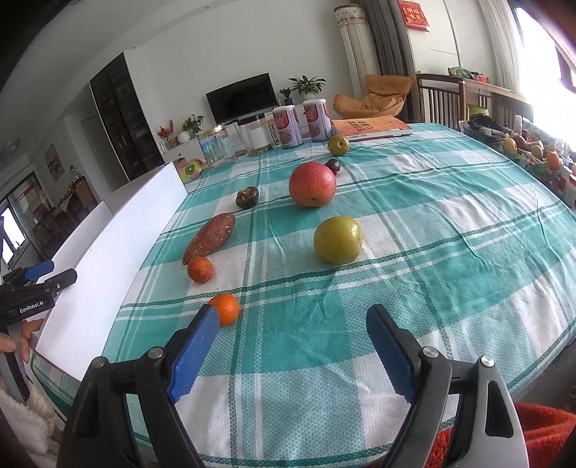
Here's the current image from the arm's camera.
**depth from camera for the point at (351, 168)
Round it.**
roughly 38 centimetres

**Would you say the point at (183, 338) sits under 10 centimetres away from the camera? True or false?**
true

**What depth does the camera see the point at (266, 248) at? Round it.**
roughly 27 centimetres

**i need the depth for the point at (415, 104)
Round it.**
roughly 173 centimetres

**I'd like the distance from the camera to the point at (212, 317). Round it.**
roughly 11 centimetres

